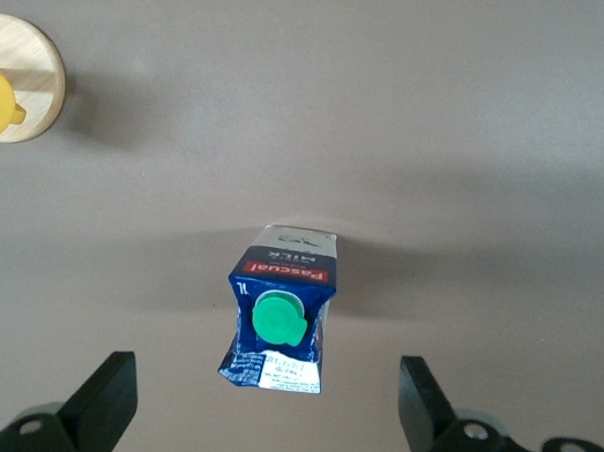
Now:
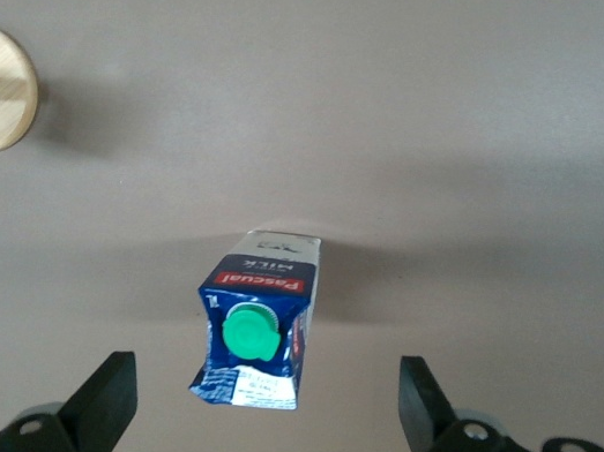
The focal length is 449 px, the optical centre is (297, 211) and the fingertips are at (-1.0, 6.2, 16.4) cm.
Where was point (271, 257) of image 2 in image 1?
[294, 250]
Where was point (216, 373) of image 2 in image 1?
[244, 356]
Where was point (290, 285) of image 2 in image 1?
[315, 275]
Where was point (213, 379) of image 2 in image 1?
[241, 363]
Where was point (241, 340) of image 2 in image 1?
[270, 326]
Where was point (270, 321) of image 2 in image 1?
[298, 308]
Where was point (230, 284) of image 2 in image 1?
[258, 272]
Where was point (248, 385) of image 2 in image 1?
[275, 369]
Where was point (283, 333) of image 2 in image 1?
[310, 320]
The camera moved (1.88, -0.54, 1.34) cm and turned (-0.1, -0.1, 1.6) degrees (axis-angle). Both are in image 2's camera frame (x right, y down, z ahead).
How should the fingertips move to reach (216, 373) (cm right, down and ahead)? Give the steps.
Same point in image 1: (244, 356)
Lens distortion: small
Without the rotation = (244, 356) rotated by (0.1, 0.1, -1.6) degrees = (249, 357)
Disparity in x = 249 − 216 = 33 px
Pixels from centre = 249 − 297 = -48 px
Depth = (focal length × move right − pixels from centre × move ahead) / disparity = (449 × 1.88 − (-48) × 1.34) / 33 = (844.12 − (-64.32)) / 33 = 908.44 / 33 = 27.5 cm
Right of the camera = (x − centre x) × depth / focal length = (216 − 297) × 27.5 / 449 = -5.0 cm
Down from the camera = (y − centre y) × depth / focal length = (373 − 211) × 27.5 / 449 = 9.9 cm
From the fingertips = (right, down, depth) − fingertips = (-5.0, 9.9, 27.5) − (-1.0, 6.2, 16.4) = (-4.0, 3.7, 11.1) cm
Between the fingers? no
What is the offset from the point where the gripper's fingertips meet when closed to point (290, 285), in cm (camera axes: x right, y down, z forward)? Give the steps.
Same point in image 1: (315, 275)
Lens distortion: small
Without the rotation = (315, 275) rotated by (0.1, 0.1, -1.6) degrees = (318, 274)
Disparity in x = 318 − 290 = 28 px
Pixels from centre = 318 − 297 = 21 px
Depth = (focal length × move right − pixels from centre × move ahead) / disparity = (449 × 1.88 − 21 × 1.34) / 28 = (844.12 − 28.14) / 28 = 815.98 / 28 = 29.1 cm
Right of the camera = (x − centre x) × depth / focal length = (290 − 297) × 29.1 / 449 = -0.5 cm
Down from the camera = (y − centre y) × depth / focal length = (285 − 211) × 29.1 / 449 = 4.8 cm
From the fingertips = (right, down, depth) − fingertips = (-0.5, 4.8, 29.1) − (-1.0, 6.2, 16.4) = (0.5, -1.4, 12.7) cm
Between the fingers? no
